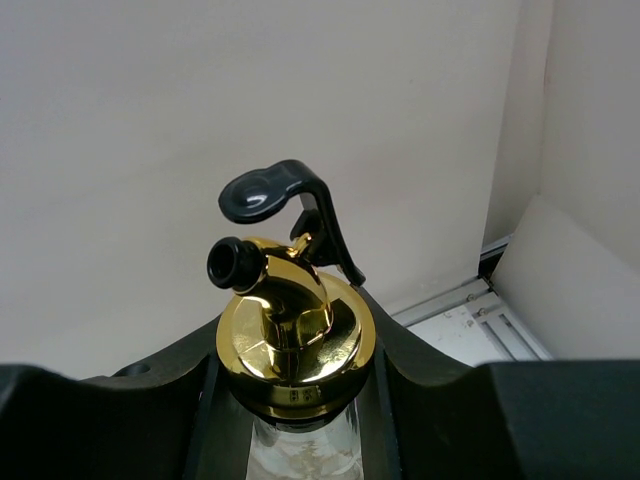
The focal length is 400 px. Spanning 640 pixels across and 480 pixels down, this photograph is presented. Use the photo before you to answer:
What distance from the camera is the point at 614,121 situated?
1.216ft

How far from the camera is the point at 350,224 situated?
46.4cm

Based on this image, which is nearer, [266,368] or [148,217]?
[266,368]

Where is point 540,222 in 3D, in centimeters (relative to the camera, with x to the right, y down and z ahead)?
(30.3, -2.8, 54.4)

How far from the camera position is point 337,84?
1.144 ft

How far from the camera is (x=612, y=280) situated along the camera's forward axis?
1.483 ft

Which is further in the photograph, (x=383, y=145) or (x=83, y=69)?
(x=383, y=145)

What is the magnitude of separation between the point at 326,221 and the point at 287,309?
0.02 meters

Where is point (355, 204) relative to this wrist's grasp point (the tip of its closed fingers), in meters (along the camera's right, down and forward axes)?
(0.043, -0.062, 0.297)

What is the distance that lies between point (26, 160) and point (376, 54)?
0.30m

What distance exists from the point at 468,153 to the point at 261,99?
250 millimetres

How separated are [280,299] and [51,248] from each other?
0.36 m

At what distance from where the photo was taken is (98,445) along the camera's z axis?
45 mm

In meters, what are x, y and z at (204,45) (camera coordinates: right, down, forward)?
(-0.089, -0.149, 0.295)

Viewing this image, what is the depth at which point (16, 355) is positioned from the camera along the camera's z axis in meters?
0.42

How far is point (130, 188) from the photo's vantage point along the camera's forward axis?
13.59 inches

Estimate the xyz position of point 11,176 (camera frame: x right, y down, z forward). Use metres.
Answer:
(-0.244, -0.052, 0.307)

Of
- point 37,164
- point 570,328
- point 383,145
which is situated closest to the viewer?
point 37,164

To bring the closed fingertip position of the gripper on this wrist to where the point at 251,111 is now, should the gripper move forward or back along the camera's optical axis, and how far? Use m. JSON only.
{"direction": "forward", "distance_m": 0.189}

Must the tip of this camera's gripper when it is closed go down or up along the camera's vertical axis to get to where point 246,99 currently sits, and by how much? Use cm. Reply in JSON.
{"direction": "up", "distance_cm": 13.9}

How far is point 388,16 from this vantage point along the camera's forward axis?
32.7 cm

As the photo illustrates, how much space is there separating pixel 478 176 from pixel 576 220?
134 millimetres

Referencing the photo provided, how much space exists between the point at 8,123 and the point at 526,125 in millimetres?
498

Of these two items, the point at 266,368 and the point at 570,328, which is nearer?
the point at 266,368

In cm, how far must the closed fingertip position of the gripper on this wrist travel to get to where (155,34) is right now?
24.3

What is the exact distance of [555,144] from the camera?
461 millimetres

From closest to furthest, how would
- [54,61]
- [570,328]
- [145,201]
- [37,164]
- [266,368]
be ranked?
[266,368] < [54,61] < [37,164] < [145,201] < [570,328]
